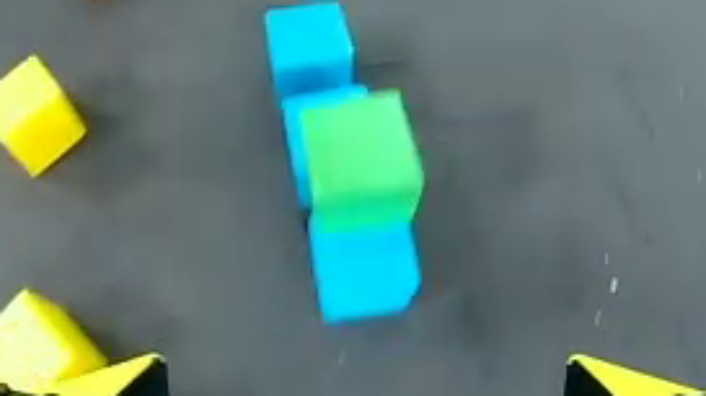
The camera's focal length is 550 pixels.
To grab the yellow cube @ (x=27, y=107), should the gripper move toward the left or right side of the image?

left

After rotating the image 180 degrees, would the yellow cube @ (x=27, y=107) be shown higher than the end blue cube @ (x=309, y=37)?

yes

A bar sliding in from the right side of the image would reach which one last, the yellow cube @ (x=27, y=107) or the end blue cube @ (x=309, y=37)?

the yellow cube

Scanning the photo bottom row first and moving up, which gets encountered earlier, the end blue cube @ (x=309, y=37) or the green cube @ (x=360, y=146)?

the green cube

